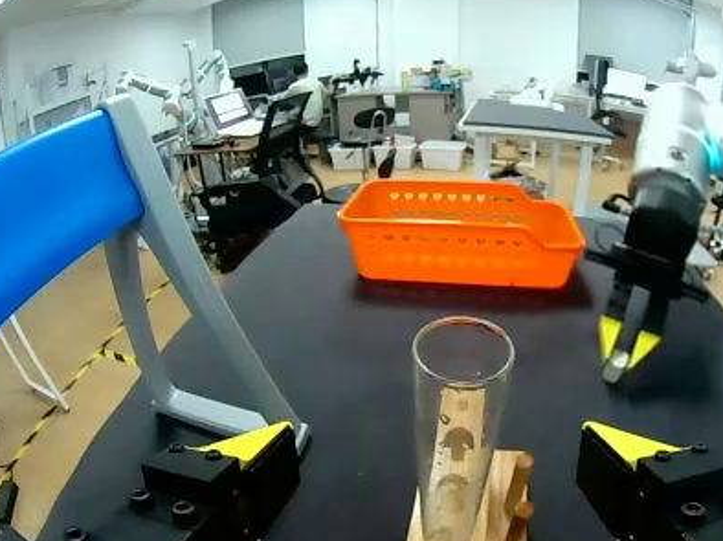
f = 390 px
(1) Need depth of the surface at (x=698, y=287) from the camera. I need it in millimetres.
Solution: 265 millimetres
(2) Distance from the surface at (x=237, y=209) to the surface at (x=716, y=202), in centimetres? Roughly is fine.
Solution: 279 centimetres
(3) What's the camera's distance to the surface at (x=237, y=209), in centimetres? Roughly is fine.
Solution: 168 centimetres
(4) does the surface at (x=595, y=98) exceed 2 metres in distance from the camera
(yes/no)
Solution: yes
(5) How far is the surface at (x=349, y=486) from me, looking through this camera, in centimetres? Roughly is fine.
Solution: 25 centimetres
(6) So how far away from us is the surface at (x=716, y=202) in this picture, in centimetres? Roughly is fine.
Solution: 168 centimetres
